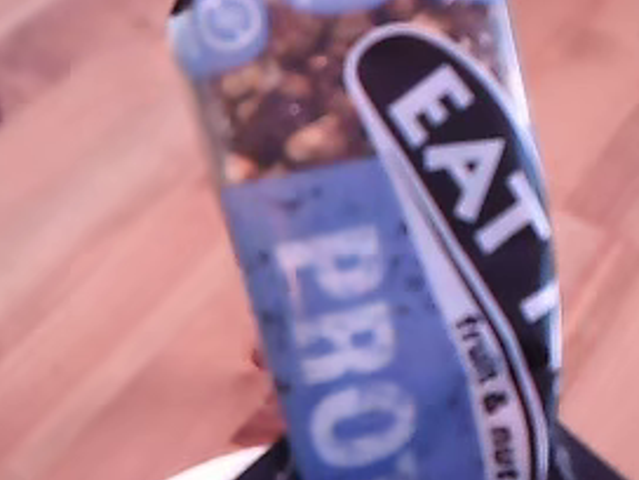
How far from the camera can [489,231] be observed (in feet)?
0.372

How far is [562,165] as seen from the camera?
1.563 ft

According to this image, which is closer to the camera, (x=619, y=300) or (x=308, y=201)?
(x=308, y=201)

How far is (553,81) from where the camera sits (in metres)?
0.515

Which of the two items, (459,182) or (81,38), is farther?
(81,38)

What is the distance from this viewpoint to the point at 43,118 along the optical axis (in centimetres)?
49.9

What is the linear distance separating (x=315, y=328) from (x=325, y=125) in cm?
2.2

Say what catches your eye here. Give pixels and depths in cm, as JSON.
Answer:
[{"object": "snackbar", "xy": [372, 311], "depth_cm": 11.5}]

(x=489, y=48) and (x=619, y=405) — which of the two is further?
(x=619, y=405)

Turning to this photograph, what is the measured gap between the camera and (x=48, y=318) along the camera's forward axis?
42.4 cm

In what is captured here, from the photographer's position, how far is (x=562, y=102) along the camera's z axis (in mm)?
504

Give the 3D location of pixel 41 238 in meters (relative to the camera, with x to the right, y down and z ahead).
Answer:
(-0.115, -0.001, 0.451)

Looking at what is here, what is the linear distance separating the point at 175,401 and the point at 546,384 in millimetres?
297

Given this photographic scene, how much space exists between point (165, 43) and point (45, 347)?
18.5 centimetres

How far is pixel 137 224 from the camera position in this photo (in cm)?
45.5

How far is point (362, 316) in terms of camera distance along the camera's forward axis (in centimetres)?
11.5

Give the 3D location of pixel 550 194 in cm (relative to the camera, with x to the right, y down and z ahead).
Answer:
(10.2, -2.0, 46.4)
